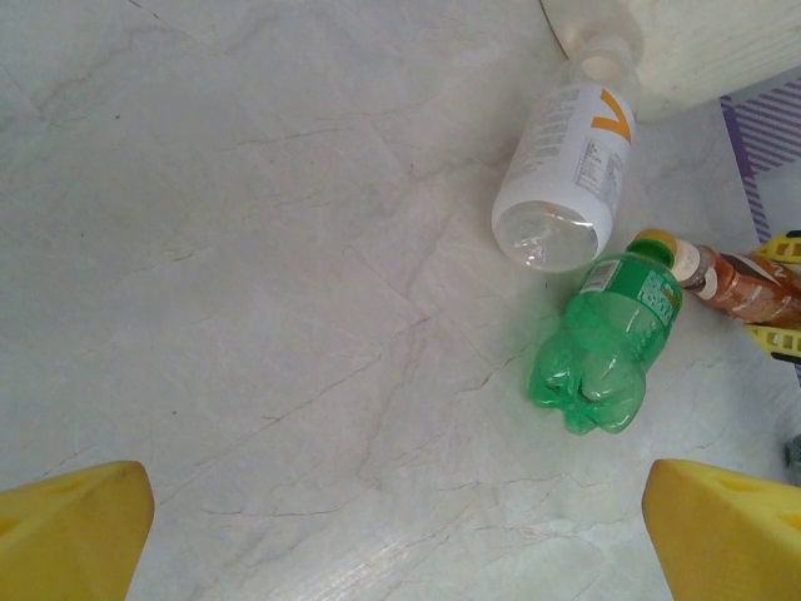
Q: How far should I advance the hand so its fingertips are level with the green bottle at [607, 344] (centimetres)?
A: 16.2
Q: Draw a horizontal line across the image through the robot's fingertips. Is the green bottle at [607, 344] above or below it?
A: above
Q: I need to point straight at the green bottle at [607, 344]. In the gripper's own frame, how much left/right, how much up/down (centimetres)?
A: right by 11.7; down by 6.6
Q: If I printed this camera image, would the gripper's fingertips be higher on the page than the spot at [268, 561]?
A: yes
